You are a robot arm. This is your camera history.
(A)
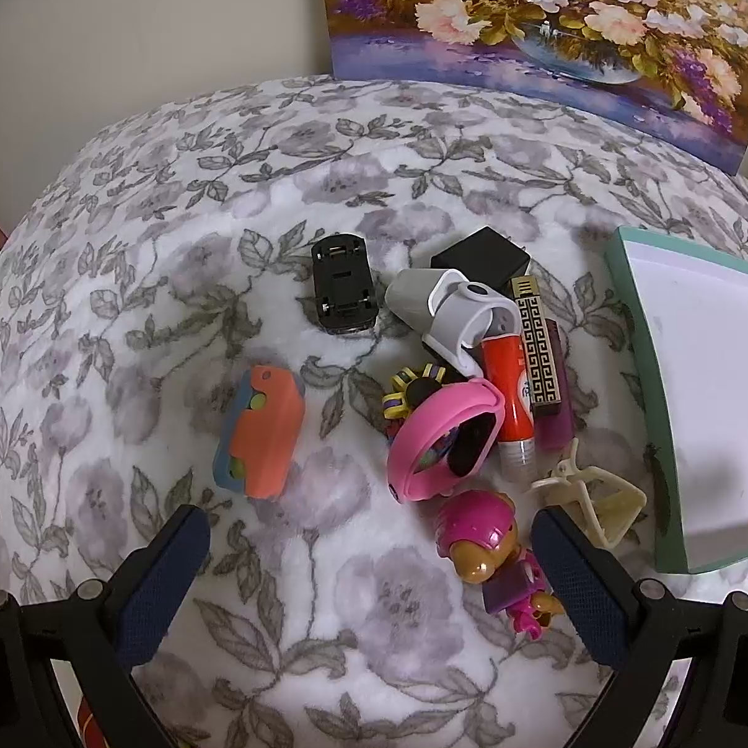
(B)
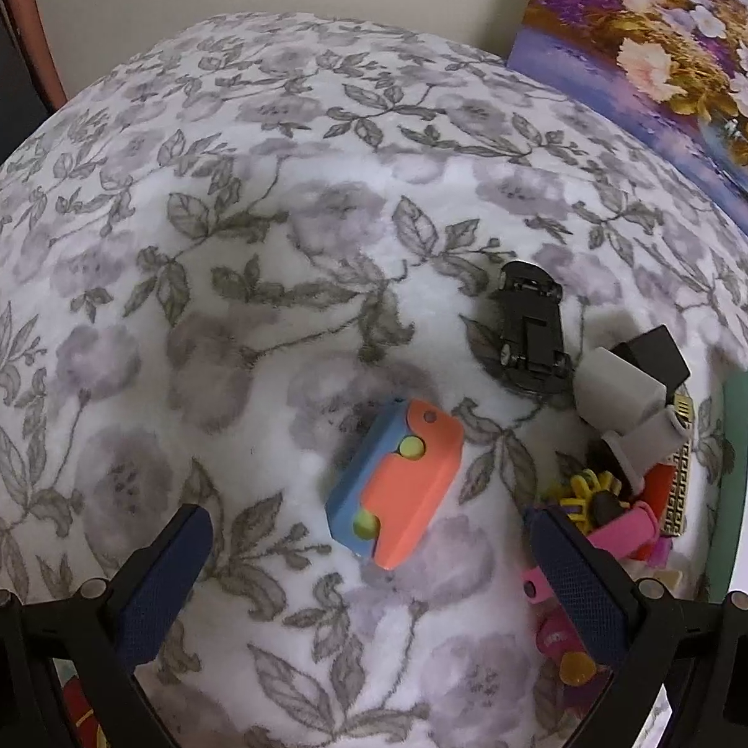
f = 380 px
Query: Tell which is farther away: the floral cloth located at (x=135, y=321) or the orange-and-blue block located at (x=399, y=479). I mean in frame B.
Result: the floral cloth
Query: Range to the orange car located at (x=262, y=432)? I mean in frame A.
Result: about 186 mm
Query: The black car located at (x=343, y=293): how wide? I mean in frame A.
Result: about 34 mm
